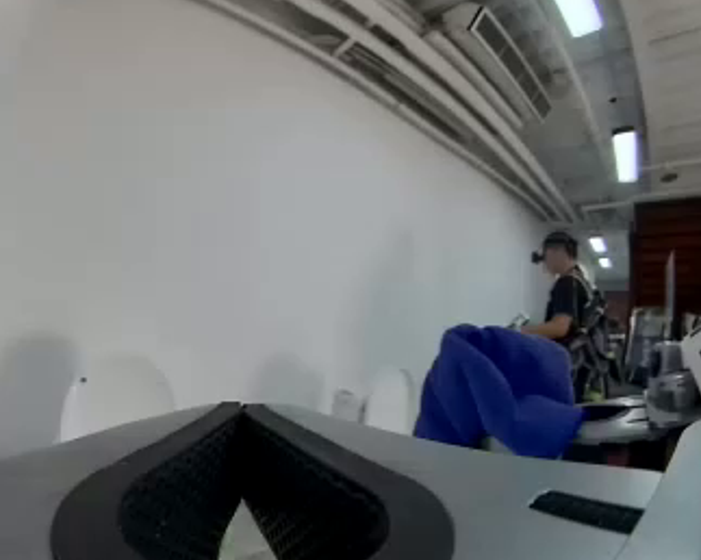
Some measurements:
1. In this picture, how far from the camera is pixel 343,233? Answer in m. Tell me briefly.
In camera coordinates, pixel 343,233 has a depth of 2.016 m.
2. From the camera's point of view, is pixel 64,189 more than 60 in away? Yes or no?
no
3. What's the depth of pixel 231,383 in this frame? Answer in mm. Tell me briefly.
The estimated depth of pixel 231,383 from the camera is 1506 mm.
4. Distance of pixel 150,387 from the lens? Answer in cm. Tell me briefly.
The camera sees pixel 150,387 at a depth of 94.5 cm.
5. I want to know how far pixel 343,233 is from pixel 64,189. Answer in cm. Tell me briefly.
From pixel 343,233 to pixel 64,189 it is 152.7 cm.
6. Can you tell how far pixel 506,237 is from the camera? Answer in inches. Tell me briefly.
From where the picture was taken, pixel 506,237 is about 159.0 in away.
